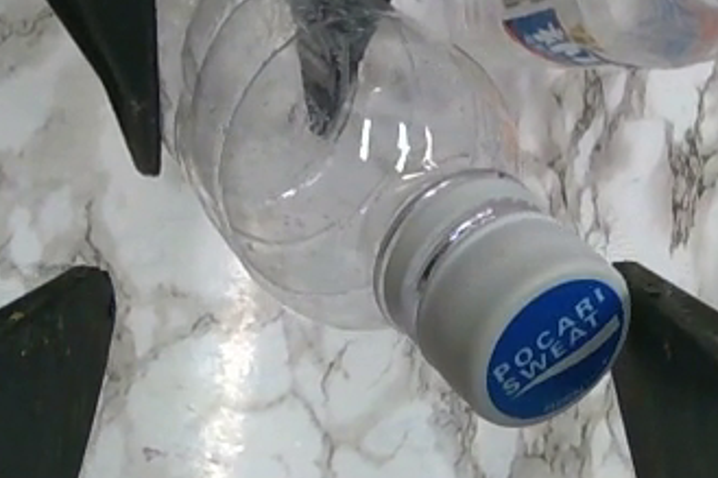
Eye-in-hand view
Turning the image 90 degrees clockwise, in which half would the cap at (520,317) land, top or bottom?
bottom
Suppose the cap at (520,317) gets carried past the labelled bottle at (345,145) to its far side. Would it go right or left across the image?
left
